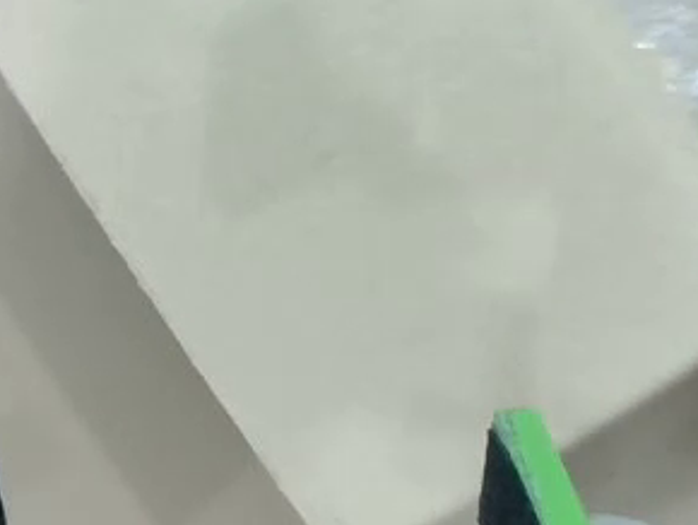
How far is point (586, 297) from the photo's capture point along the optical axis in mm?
197

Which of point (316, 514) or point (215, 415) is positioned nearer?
point (316, 514)

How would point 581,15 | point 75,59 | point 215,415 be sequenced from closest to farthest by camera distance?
1. point 581,15
2. point 75,59
3. point 215,415

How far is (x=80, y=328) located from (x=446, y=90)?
147 millimetres

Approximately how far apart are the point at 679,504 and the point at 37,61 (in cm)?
25.4

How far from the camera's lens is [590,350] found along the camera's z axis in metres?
0.198

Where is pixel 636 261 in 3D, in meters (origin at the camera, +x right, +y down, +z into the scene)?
(0.066, 0.000, 0.193)

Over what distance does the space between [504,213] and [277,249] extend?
2.14 inches

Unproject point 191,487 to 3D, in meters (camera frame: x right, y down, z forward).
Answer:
(-0.050, 0.074, 0.275)

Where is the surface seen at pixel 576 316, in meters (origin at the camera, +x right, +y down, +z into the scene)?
(0.053, 0.013, 0.198)

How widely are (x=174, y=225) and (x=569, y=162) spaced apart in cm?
9.6

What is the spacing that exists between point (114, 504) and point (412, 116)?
0.163m

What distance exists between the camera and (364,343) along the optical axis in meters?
0.209

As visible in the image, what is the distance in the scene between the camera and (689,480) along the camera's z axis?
28.8 centimetres

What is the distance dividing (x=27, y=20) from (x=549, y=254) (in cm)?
14.4

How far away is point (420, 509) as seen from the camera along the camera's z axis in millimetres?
211

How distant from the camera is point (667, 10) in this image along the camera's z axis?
0.917ft

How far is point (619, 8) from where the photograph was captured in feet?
0.912

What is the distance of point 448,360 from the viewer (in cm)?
20.5

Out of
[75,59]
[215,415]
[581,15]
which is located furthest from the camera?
[215,415]

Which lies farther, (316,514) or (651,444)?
(651,444)

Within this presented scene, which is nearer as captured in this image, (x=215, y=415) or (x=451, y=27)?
(x=451, y=27)

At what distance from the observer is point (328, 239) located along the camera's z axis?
0.678ft
